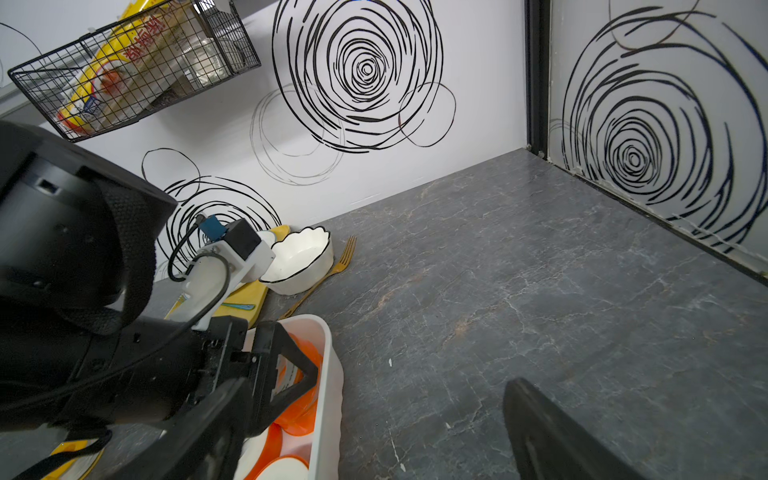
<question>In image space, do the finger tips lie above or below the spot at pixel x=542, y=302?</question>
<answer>Below.</answer>
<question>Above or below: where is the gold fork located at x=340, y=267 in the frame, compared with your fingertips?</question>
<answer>Above.</answer>
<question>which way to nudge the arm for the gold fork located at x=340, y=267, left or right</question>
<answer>left</answer>
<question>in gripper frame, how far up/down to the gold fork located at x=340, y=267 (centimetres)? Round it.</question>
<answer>16 cm down.</answer>
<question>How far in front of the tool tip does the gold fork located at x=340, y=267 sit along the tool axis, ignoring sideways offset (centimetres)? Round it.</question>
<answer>Roughly 33 cm.</answer>
